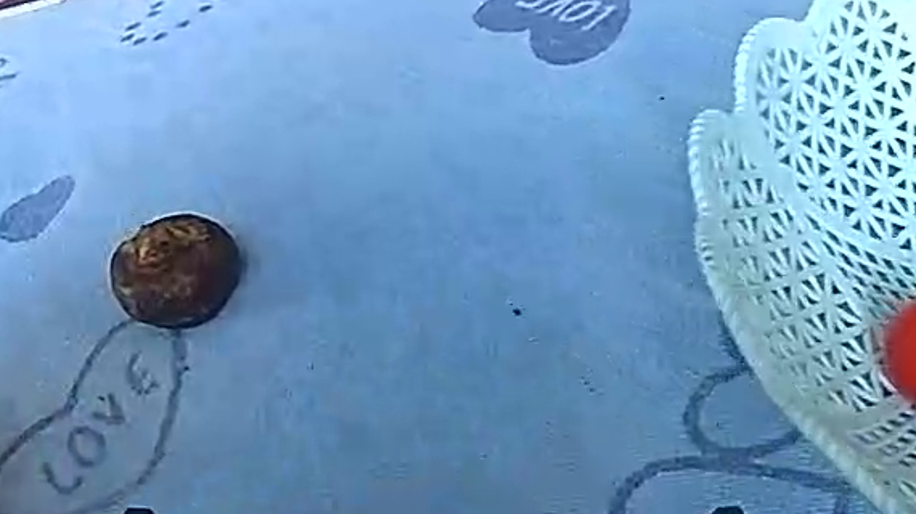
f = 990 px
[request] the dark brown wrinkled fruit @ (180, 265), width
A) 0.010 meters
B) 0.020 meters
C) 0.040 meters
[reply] C
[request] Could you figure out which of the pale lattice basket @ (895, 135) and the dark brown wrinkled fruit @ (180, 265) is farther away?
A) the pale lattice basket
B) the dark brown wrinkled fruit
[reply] B
